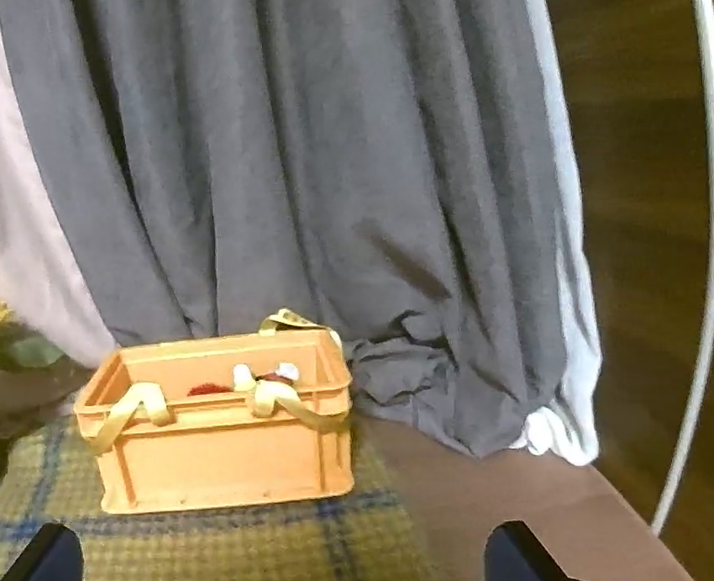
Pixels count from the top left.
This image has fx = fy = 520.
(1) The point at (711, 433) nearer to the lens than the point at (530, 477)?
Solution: yes
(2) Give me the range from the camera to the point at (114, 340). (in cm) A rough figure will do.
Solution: 76
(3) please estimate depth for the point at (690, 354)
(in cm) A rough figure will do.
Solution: 43
